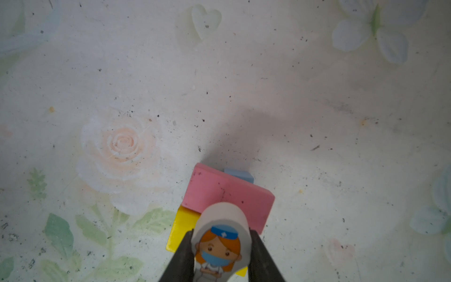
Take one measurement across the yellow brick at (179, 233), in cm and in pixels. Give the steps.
Actual size ≈ 3.1 cm
Opposite edges: (172, 252), (190, 210)
Size in pixels = √((190 − 172)² + (252 − 210)²) = 46 px
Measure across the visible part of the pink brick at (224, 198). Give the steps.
Actual size ≈ 5.9 cm
Opposite edges: (188, 184), (268, 215)
Size in pixels = √((268 − 188)² + (215 − 184)²) = 86 px
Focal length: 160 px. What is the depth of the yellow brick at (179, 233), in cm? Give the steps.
Depth = focal length × actual size ÷ size in pixels = 160 × 3.1 ÷ 46 = 10.8 cm
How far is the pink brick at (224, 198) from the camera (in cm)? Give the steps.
Depth = focal length × actual size ÷ size in pixels = 160 × 5.9 ÷ 86 = 11.0 cm
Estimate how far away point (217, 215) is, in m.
0.082
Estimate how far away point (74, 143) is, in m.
0.181
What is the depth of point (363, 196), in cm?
18.6
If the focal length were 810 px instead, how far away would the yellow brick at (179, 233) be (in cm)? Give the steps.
Depth = focal length × actual size ÷ size in pixels = 810 × 3.1 ÷ 46 = 54.6 cm
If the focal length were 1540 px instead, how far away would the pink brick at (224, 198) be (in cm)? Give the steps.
Depth = focal length × actual size ÷ size in pixels = 1540 × 5.9 ÷ 86 = 105.7 cm
